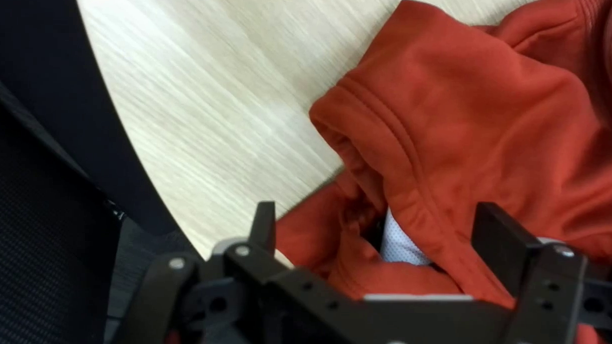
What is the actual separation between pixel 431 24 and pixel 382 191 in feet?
0.336

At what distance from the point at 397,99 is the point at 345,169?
2.39 inches

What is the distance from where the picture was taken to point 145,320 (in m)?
0.085

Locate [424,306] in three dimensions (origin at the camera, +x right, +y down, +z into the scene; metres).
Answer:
(0.030, 0.034, 0.093)

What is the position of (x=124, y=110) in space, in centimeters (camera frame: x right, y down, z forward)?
(-11.3, -3.8, 22.9)

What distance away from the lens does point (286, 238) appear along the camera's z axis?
0.257m

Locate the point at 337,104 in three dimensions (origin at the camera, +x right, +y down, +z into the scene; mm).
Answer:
(19, -40, 219)

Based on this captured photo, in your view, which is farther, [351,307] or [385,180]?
[385,180]

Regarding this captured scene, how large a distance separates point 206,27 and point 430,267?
0.207 metres

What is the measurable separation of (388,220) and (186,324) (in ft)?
0.555

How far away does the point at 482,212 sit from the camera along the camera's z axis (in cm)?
15.2

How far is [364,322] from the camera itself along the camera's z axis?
76 mm

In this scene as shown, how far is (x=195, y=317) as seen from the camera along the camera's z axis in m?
0.110

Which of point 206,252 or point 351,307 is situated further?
point 206,252

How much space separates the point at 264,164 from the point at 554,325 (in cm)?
18.2

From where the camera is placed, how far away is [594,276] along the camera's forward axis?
11.1 cm

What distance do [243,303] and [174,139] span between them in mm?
136

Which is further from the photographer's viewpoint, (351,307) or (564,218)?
(564,218)

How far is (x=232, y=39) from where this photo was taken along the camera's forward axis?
0.757 feet

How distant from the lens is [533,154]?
232 mm

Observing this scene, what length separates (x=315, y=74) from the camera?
25.0 cm
